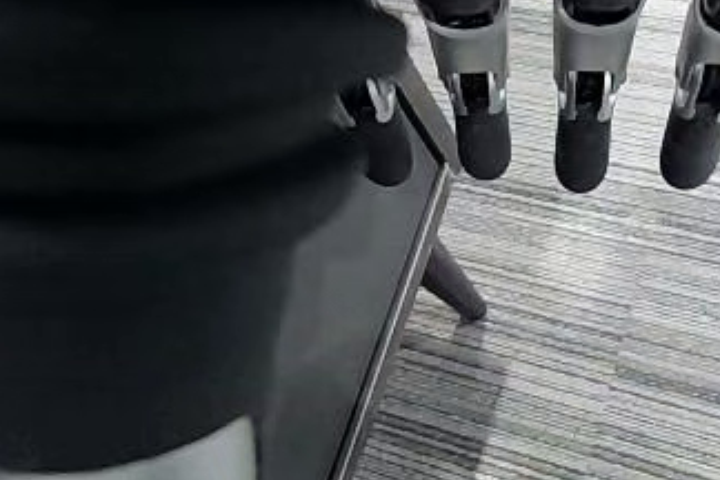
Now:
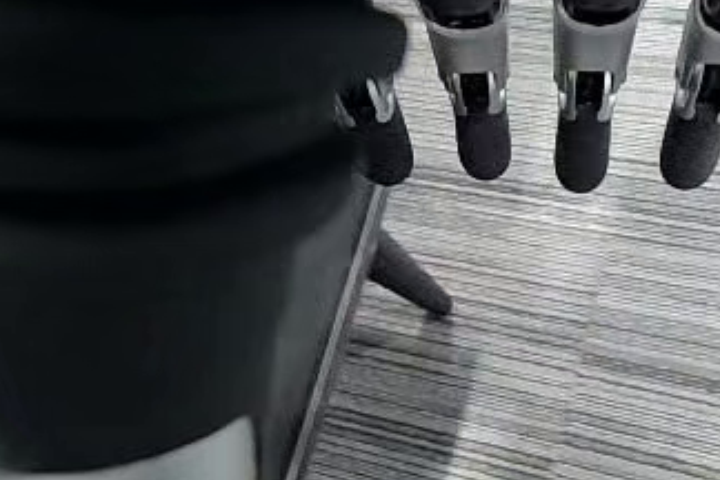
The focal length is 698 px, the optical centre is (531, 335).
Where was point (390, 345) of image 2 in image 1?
[421, 347]
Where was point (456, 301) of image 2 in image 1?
[491, 306]
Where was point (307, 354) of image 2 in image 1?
[363, 353]
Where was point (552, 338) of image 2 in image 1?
[585, 349]
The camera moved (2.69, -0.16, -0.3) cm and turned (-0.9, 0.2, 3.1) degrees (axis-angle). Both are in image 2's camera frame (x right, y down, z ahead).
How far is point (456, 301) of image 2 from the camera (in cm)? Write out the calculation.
Match in image 1: (491, 306)
Lens distortion: small
With the camera's turn undone = (491, 306) rotated by (0.9, -0.2, -3.1) degrees = (487, 297)
Shift in x = 487 − 456 = 31 px
Pixels from centre = 487 − 531 = -44 px
Depth = (focal length × move right − pixels from centre × move ahead) / shift = (698 × 2.69 − (-44) × (-0.3)) / 31 = (1877.62 − 13.2) / 31 = 1864.42 / 31 = 60.1 cm
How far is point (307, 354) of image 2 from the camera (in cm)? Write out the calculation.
Match in image 1: (363, 353)
Lens distortion: small
With the camera's turn undone = (363, 353) rotated by (0.9, -0.2, -3.1) degrees = (361, 351)
Shift in x = 361 − 307 = 54 px
Pixels from centre = 361 − 531 = -170 px
Depth = (focal length × move right − pixels from centre × move ahead) / shift = (698 × 2.69 − (-170) × (-0.3)) / 54 = (1877.62 − 51) / 54 = 1826.62 / 54 = 33.8 cm
